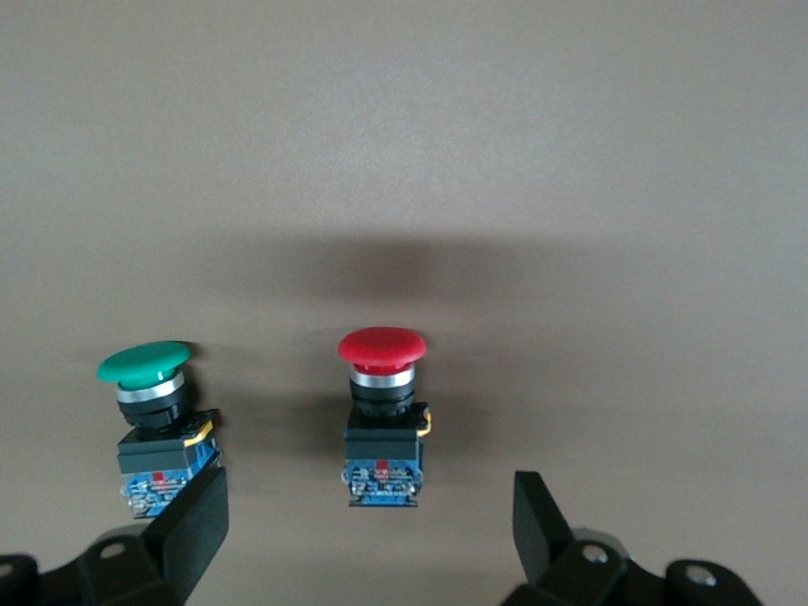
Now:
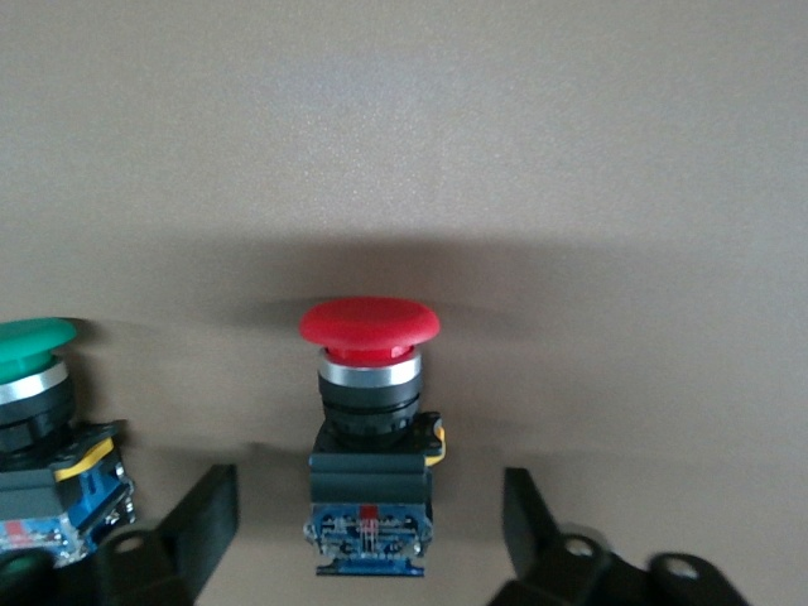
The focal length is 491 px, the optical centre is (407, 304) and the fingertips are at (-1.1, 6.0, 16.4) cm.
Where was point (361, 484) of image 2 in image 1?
[377, 448]
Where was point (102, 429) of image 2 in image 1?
[205, 415]
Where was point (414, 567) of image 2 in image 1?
[411, 501]
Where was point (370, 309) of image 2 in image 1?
[382, 339]
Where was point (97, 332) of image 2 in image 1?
[201, 351]
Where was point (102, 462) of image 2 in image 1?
[207, 436]
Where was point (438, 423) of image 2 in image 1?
[426, 409]
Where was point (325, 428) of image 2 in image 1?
[353, 412]
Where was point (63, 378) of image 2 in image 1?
[183, 382]
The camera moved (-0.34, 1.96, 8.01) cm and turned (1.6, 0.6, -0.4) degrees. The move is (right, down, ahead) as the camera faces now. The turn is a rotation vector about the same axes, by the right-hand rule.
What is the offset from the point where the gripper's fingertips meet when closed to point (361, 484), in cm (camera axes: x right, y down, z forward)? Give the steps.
Match in image 1: (377, 448)
Lens distortion: small
Without the rotation = (377, 448) rotated by (-1.6, -0.6, 0.4) degrees = (370, 463)
Parallax in y = 463 - 484 = -21 px
Pixels from centre = 463 - 304 = 159 px
Depth = (focal length * move down - pixels from centre * move ahead) / parallax = (491 * 1.96 - 159 * 8.01) / (-21) = (962.36 - 1273.59) / (-21) = -311.23 / (-21) = 14.8 cm
Right of the camera = (x - centre x) * depth / focal length = (361 - 407) * 14.8 / 491 = -1.4 cm
Down from the camera = (y - centre y) * depth / focal length = (484 - 304) * 14.8 / 491 = 5.4 cm
Offset = (right, down, depth) - fingertips = (-1.4, 5.4, 14.8) - (-1.1, 6.0, 16.4) = (-0.3, -0.6, -1.6) cm
Is that point where the fingertips would close? yes
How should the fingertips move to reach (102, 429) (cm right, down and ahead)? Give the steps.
Match in image 1: (205, 415)
Lens distortion: small
Without the rotation = (205, 415) rotated by (-1.6, -0.6, 0.4) degrees = (197, 429)
Parallax in x = 197 - 102 = 95 px
Pixels from centre = 197 - 407 = -210 px
Depth = (focal length * move right - pixels from centre * move ahead) / parallax = (491 * (-0.34) - (-210) * 8.01) / 95 = (-166.94 - (-1682.1)) / 95 = 1515.16 / 95 = 15.9 cm
Right of the camera = (x - centre x) * depth / focal length = (102 - 407) * 15.9 / 491 = -9.9 cm
Down from the camera = (y - centre y) * depth / focal length = (429 - 304) * 15.9 / 491 = 4.0 cm
Offset = (right, down, depth) - fingertips = (-9.9, 4.0, 15.9) - (-1.1, 6.0, 16.4) = (-8.8, -2.0, -0.5) cm
Is that point where the fingertips would close? no
